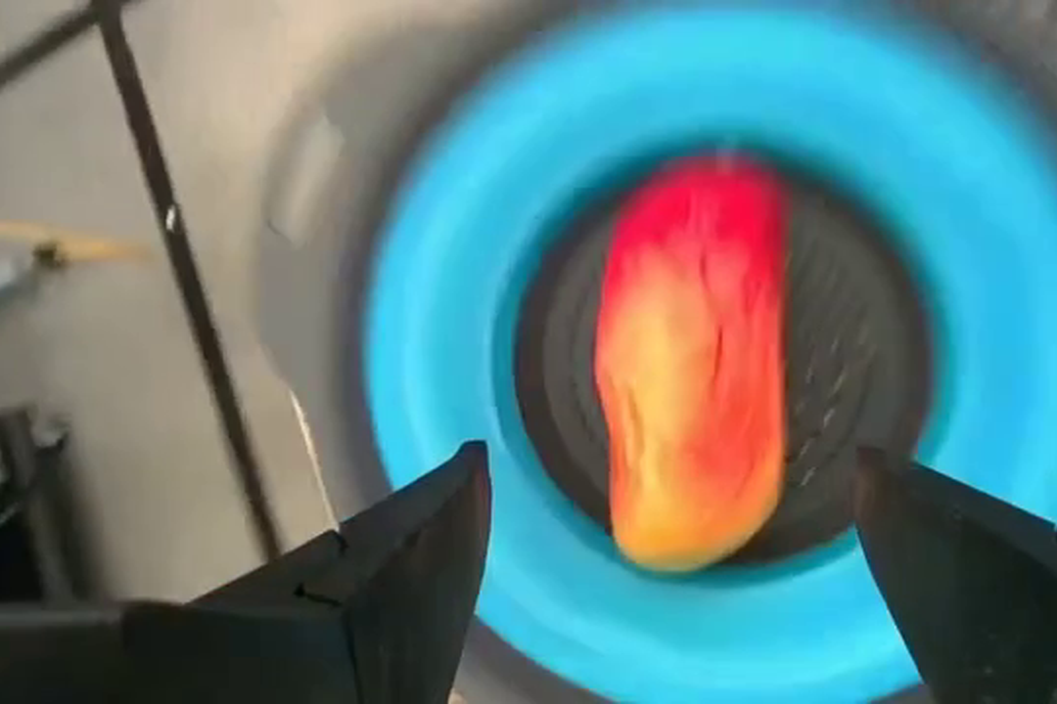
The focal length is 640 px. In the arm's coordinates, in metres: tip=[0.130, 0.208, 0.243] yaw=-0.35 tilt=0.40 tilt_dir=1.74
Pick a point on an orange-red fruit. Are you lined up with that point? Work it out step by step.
Orange-red fruit: pixel (693, 362)
Spot straight below the gripper: (697, 426)
Gap right in the picture ≈ -0.001 m
Gap up in the picture ≈ 0.018 m
Picture right, in the arm's axes = (cos(yaw), sin(yaw)) = (cos(-0.35), sin(-0.35)) = (0.939, -0.343)
Picture up, in the arm's axes = (-sin(yaw), cos(yaw)) = (0.343, 0.939)
Move = gap right × picture right + gap up × picture up = -0.001 × (0.939, -0.343) + 0.018 × (0.343, 0.939) = (0.005, 0.017) m
New position = tip + move = (0.130, 0.208) + (0.005, 0.017) = (0.135, 0.225) m
Distance to move = √(0.005² + 0.017²) = 0.018 m
Lined up (within 0.02 m)? 0.018 < 0.02, so yes
